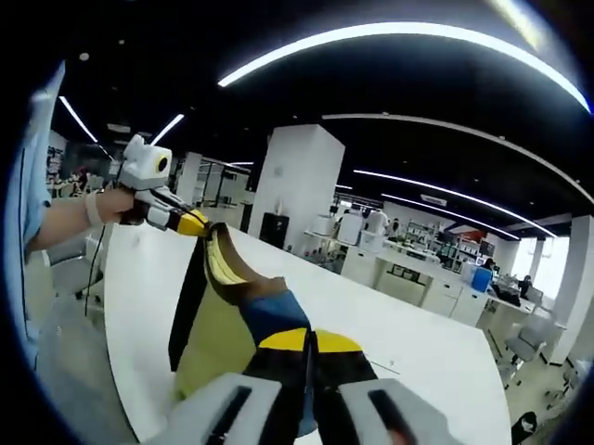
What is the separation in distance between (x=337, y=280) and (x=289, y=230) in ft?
6.447

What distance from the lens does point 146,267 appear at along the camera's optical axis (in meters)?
0.593

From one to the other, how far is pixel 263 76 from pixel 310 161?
1.561 metres

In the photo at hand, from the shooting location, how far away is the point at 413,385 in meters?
0.353

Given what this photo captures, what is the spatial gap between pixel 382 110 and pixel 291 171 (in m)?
1.719

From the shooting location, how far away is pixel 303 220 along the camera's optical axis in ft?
10.224

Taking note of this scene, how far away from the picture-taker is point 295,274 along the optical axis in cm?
102.9

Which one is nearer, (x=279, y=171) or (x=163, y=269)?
(x=163, y=269)

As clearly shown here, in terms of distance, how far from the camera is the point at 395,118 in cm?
216.1

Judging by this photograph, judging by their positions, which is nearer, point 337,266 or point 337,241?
point 337,241

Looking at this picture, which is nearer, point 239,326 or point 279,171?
point 239,326

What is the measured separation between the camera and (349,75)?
5.678 feet

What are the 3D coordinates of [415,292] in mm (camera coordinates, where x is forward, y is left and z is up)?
(3455, -2217, -1125)

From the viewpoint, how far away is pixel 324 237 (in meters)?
2.709

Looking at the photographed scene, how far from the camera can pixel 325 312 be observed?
27.57 inches

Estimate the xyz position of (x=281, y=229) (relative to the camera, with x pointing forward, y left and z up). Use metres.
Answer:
(2.866, 0.364, 0.117)

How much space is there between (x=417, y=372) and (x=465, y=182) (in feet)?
15.393
